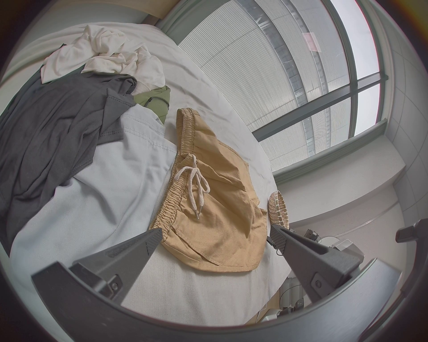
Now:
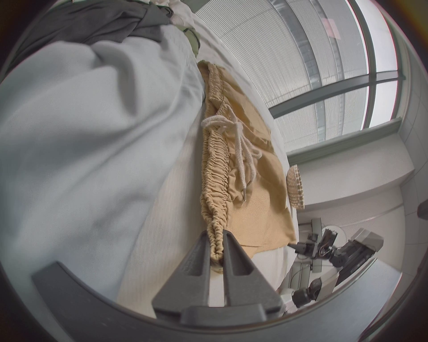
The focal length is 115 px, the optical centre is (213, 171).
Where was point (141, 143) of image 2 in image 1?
[121, 236]
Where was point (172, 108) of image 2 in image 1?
[138, 198]
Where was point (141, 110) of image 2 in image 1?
[117, 219]
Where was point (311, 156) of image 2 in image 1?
[302, 171]
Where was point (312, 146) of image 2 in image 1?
[302, 162]
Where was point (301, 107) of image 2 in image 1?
[287, 126]
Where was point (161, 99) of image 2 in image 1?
[128, 201]
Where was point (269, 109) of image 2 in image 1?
[257, 130]
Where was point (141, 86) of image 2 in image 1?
[113, 208]
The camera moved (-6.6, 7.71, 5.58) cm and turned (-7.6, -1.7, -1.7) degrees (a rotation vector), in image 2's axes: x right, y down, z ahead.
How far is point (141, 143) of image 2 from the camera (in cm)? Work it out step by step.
In image 1: (121, 236)
Lens distortion: too large to triangulate
Estimated depth ~ 6.1 cm
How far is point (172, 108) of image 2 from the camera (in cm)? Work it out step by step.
In image 1: (138, 198)
Lens distortion: too large to triangulate
Estimated depth ~ 9.8 cm
